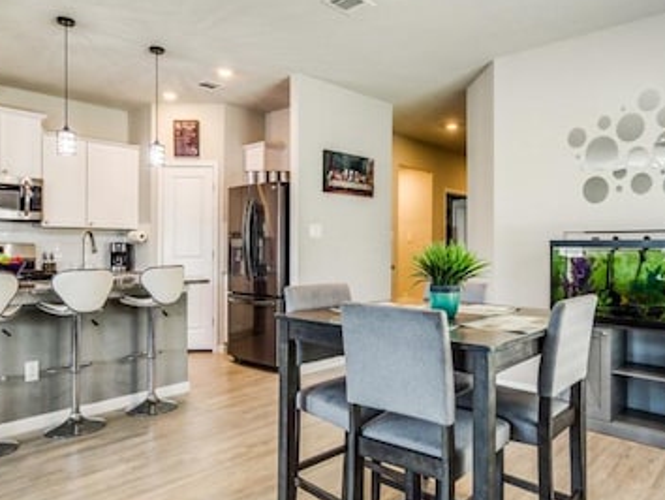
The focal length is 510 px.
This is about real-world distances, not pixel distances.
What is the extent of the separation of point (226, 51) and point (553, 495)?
390 cm

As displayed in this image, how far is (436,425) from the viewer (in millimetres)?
1569

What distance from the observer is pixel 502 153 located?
13.6ft

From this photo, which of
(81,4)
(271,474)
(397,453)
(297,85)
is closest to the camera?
(397,453)

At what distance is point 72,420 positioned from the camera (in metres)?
3.48

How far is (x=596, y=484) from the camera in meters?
2.56

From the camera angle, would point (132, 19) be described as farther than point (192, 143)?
No

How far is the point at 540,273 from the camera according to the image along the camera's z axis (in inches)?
156

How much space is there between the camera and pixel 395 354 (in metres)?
1.50

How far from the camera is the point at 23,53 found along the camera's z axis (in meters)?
4.39

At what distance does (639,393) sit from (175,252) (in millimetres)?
4671

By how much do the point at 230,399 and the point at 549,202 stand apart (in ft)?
9.63

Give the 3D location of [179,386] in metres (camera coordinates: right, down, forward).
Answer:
(-1.21, 1.09, 4.20)

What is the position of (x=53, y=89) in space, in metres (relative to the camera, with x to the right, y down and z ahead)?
(-2.83, -1.65, 5.43)

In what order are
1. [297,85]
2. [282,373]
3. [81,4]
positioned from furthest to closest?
[297,85] > [81,4] > [282,373]

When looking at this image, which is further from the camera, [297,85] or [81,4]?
[297,85]

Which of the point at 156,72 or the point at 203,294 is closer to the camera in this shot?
the point at 156,72

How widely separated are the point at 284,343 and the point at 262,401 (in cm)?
214

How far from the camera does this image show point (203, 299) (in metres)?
5.91

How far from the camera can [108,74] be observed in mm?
4903

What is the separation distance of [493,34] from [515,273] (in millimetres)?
1850

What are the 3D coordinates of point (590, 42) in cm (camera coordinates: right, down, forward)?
(192, -153, 366)

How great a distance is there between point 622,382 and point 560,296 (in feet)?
2.27
